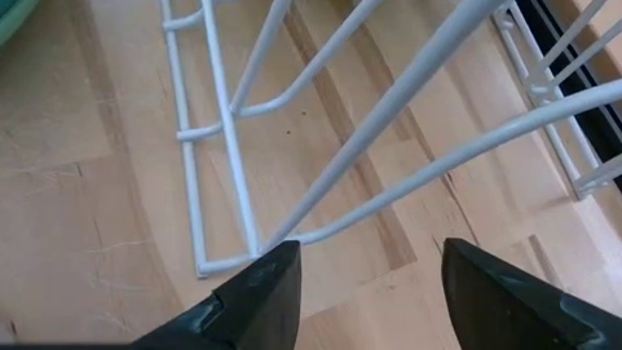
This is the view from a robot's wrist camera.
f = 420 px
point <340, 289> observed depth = 21.5 centimetres
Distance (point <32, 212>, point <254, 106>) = 11.9 centimetres
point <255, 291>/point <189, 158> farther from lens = Point <189, 158>
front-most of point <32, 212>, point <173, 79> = Point <32, 212>
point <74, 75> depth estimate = 22.4 centimetres
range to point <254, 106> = 24.4 centimetres
